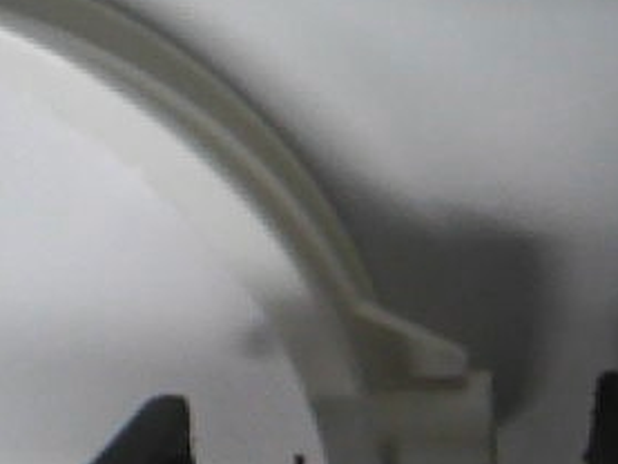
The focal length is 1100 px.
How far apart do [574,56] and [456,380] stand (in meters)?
0.04

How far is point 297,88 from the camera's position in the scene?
12.6 centimetres

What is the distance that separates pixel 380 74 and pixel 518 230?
0.080 feet

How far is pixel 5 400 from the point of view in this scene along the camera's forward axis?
5.69 inches

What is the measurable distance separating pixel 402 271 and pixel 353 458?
2.3cm

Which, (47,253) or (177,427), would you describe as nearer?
(177,427)

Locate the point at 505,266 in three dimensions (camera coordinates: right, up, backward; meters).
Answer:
(0.023, -0.004, -0.129)

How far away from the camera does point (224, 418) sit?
141 mm

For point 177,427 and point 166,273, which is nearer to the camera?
point 177,427

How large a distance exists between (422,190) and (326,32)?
0.85 inches

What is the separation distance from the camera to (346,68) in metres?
0.12

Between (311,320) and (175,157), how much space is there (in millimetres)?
22

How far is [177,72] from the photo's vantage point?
123mm

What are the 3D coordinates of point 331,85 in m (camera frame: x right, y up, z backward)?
(0.003, 0.017, -0.126)

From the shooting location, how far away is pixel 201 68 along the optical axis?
0.412ft

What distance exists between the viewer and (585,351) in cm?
13.1

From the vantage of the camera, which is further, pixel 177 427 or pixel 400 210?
pixel 400 210

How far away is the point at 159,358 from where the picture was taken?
139 mm

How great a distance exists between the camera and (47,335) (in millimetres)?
140

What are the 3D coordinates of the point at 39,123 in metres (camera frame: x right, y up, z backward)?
(-0.031, 0.013, -0.128)

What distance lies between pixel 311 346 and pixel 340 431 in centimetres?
1.0
